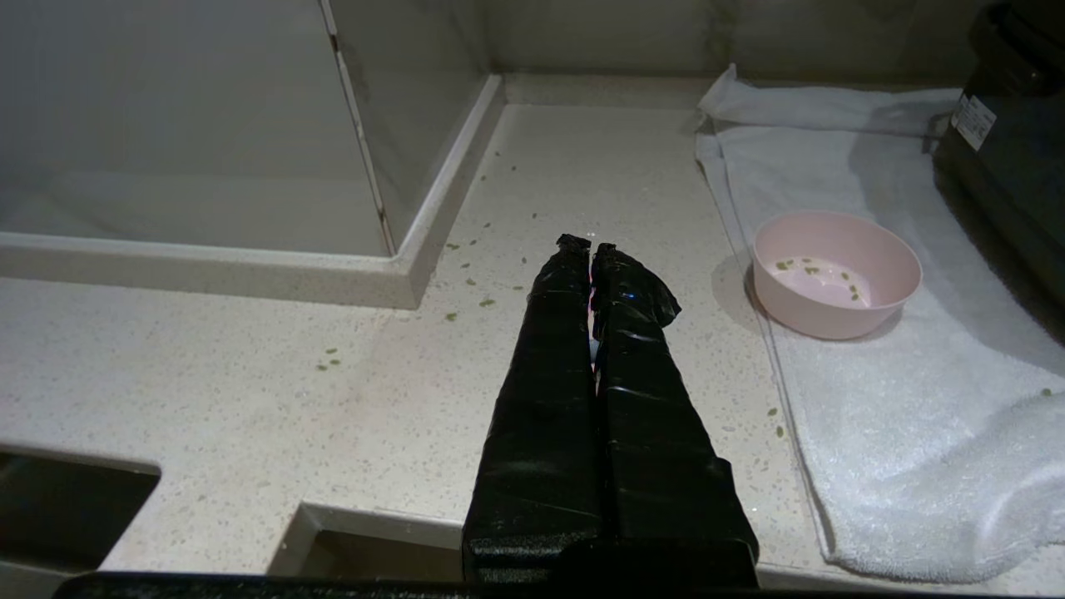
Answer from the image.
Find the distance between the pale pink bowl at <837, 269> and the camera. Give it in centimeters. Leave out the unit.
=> 46.7
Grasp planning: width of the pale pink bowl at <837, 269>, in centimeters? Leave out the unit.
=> 12.1
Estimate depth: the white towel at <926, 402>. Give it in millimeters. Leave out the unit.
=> 370
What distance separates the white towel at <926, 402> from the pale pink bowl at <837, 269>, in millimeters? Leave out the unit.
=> 138
